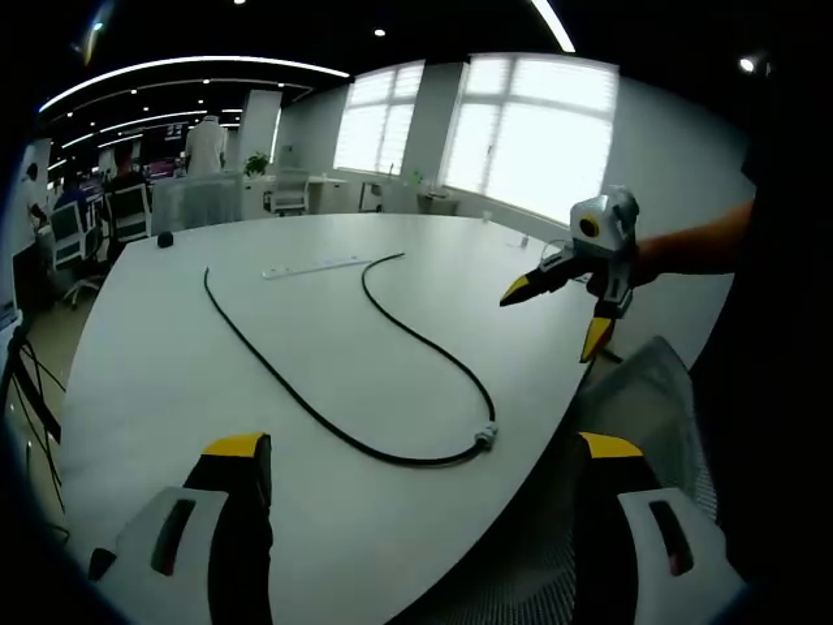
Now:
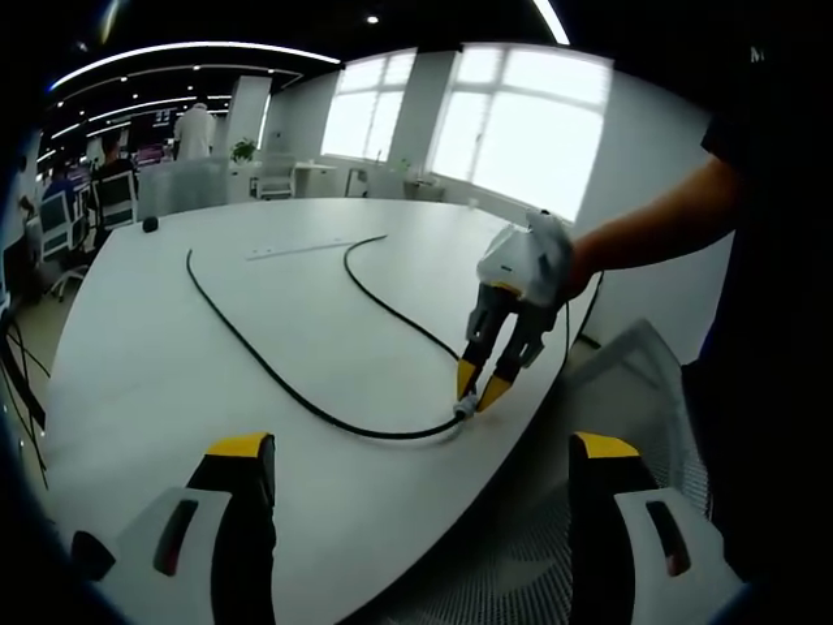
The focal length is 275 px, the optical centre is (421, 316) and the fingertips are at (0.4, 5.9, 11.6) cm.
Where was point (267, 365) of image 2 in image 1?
[287, 384]
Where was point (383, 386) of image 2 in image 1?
[404, 410]
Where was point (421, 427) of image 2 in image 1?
[442, 454]
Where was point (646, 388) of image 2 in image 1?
[664, 404]
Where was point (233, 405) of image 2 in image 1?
[252, 425]
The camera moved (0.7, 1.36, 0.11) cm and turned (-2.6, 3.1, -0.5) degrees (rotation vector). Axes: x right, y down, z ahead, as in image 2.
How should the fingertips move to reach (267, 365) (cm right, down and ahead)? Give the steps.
In image 1: (287, 384)
Lens distortion: too large to triangulate
Depth by eye ~ 28.1 cm
Right of the camera ~ -18.0 cm
Down from the camera ~ 5.7 cm
Offset = (right, down, depth) - fingertips = (-18.0, 5.7, 28.1) - (0.4, 5.9, 11.6) = (-18.4, -0.2, 16.5) cm
Would closing now pinch that exact spot? no
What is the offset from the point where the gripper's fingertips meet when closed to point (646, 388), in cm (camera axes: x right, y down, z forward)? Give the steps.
In image 1: (664, 404)
Lens distortion: too large to triangulate
Depth by eye ~ 21.9 cm
Right of the camera ~ 24.6 cm
Down from the camera ~ 8.0 cm
Offset = (right, down, depth) - fingertips = (24.6, 8.0, 21.9) - (0.4, 5.9, 11.6) = (24.2, 2.1, 10.3) cm
Would closing now pinch that exact spot? no
